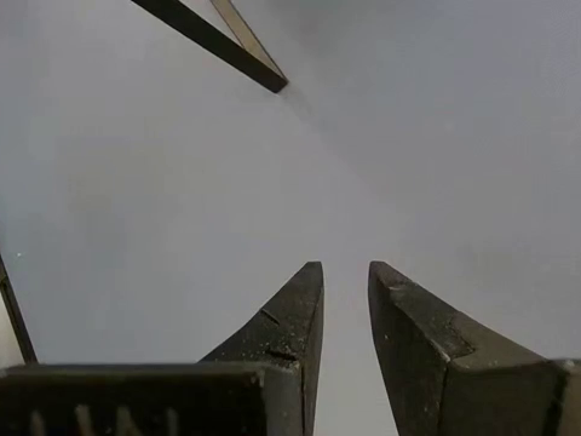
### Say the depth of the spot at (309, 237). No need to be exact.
23 cm

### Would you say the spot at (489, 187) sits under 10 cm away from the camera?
no

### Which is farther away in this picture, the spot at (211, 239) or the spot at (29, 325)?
the spot at (29, 325)

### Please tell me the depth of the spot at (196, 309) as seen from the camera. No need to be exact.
28 cm

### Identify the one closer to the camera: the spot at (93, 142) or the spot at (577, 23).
the spot at (577, 23)

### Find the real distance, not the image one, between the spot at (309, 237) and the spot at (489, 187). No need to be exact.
10 cm

